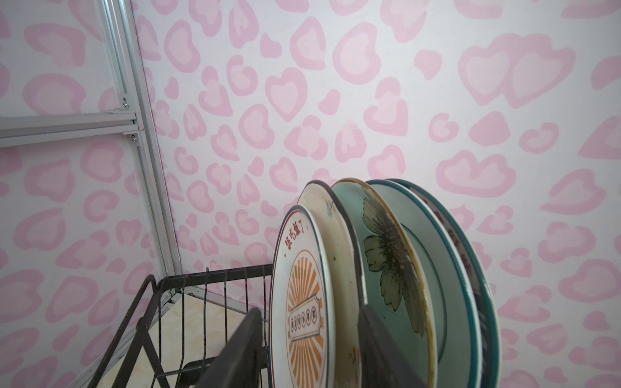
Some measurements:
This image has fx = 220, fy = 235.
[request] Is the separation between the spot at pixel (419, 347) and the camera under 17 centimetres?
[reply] yes
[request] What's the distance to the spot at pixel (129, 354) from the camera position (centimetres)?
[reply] 18.9 centimetres
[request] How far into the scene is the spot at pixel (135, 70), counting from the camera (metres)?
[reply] 0.396 metres
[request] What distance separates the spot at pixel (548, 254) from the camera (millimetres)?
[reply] 328 millimetres
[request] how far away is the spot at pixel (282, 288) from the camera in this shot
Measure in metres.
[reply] 0.213 metres
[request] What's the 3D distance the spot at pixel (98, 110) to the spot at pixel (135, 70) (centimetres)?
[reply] 9.1 centimetres
